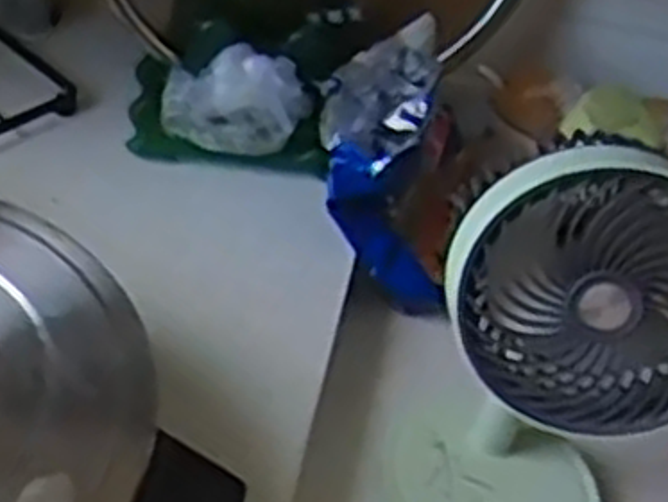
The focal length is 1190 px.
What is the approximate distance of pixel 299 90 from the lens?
0.843 metres

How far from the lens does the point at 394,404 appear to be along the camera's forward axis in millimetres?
793

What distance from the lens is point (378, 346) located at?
33.24 inches

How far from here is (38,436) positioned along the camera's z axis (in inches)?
21.12

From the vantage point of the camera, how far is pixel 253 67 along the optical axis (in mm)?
834

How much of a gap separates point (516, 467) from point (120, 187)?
312 mm

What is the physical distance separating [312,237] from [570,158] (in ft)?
0.910

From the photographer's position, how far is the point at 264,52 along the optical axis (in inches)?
33.14

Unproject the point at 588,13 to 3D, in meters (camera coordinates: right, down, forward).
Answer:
(0.192, -0.184, 0.961)

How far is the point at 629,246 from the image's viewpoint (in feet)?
1.904

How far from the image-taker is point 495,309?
60.2cm

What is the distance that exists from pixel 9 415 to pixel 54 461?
3.3 cm

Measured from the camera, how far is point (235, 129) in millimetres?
853

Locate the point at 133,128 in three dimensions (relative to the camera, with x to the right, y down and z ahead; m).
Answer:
(-0.148, -0.091, 0.866)

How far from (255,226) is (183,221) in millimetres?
51

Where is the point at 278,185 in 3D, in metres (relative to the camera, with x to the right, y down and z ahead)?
(-0.041, -0.047, 0.860)

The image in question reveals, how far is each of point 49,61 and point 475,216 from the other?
47.1cm
